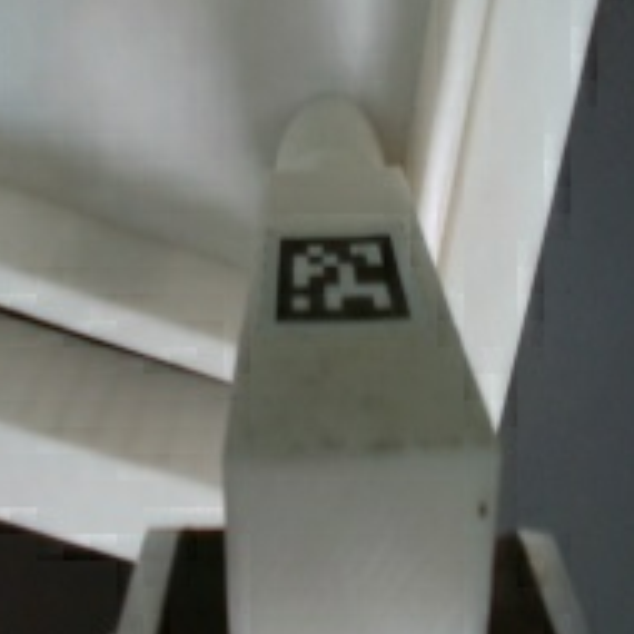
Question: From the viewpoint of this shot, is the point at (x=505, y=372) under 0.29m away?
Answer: Yes.

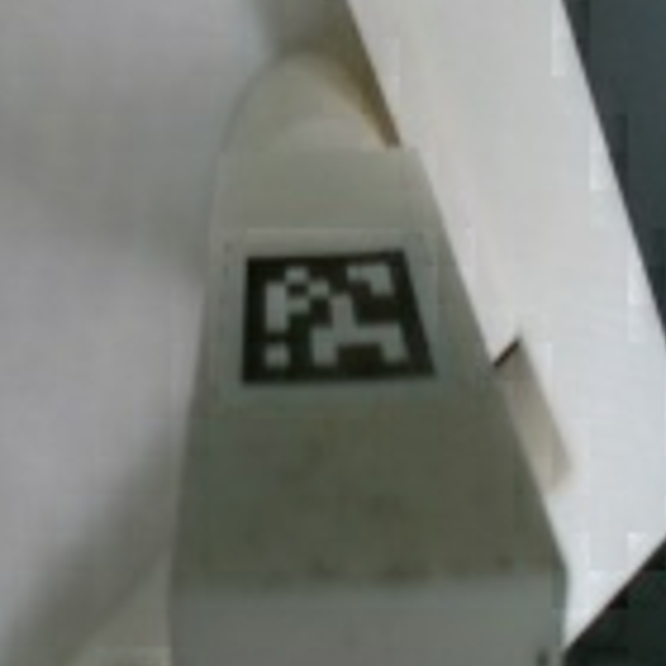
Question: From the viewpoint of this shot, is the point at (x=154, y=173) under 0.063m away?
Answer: No.

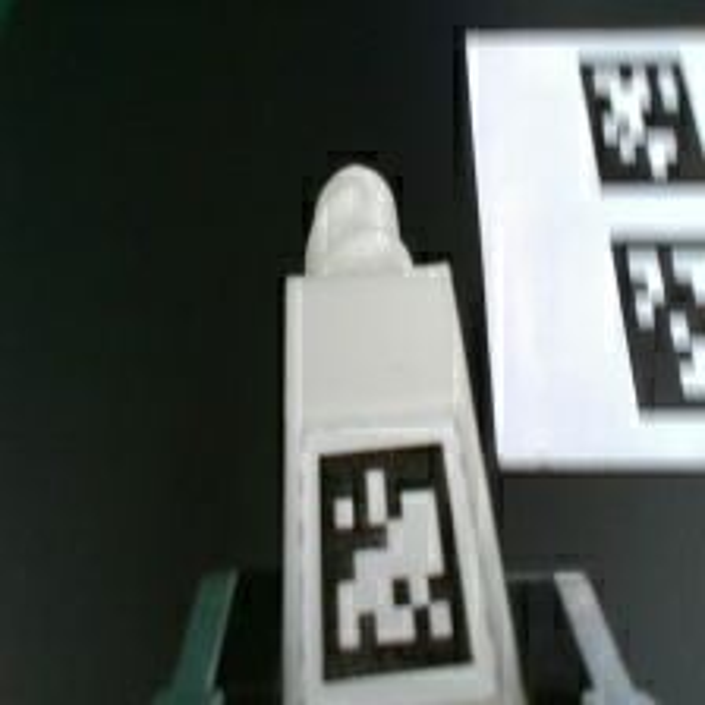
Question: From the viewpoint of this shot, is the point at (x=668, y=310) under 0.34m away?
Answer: Yes.

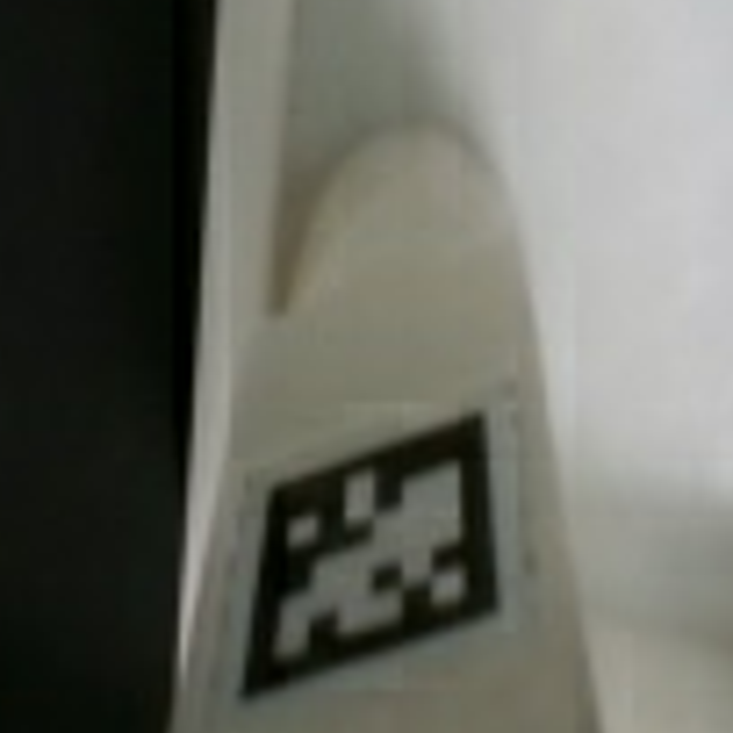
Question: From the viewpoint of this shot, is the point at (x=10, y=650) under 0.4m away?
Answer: Yes.

